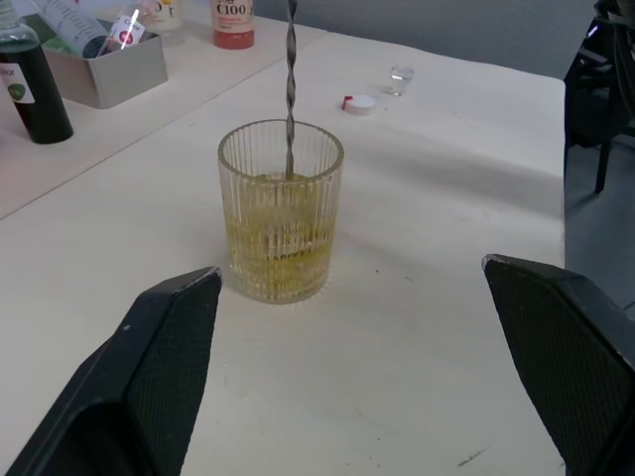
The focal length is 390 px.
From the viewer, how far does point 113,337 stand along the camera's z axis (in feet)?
0.21

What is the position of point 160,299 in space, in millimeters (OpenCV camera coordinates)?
(-29, 12, 73)

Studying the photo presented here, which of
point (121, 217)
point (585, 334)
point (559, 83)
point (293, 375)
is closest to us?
point (585, 334)

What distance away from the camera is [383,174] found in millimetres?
369

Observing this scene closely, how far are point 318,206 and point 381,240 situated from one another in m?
0.10

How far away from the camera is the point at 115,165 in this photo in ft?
1.18

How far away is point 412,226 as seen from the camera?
0.32 metres

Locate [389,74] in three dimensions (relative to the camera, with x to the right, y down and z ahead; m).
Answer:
(0.105, -0.226, 0.551)

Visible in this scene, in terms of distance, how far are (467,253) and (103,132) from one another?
0.37 metres

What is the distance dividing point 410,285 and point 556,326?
0.20 m

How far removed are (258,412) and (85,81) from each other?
1.287 feet

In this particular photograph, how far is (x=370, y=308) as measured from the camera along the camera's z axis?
0.26m

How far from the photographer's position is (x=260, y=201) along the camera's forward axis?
20.6 cm

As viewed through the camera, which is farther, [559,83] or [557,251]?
[559,83]

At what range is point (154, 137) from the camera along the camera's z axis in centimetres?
39.7

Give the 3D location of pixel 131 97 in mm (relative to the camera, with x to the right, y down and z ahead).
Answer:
(-213, -159, 452)

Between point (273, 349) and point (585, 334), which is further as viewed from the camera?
point (273, 349)

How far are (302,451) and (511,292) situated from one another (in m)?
0.14

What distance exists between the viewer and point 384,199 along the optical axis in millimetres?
342

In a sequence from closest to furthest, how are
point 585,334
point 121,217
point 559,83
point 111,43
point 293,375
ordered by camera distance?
point 585,334
point 293,375
point 121,217
point 111,43
point 559,83

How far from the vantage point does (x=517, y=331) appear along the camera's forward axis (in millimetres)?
87

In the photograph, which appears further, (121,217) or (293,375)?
(121,217)

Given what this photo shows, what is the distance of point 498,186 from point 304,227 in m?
0.23
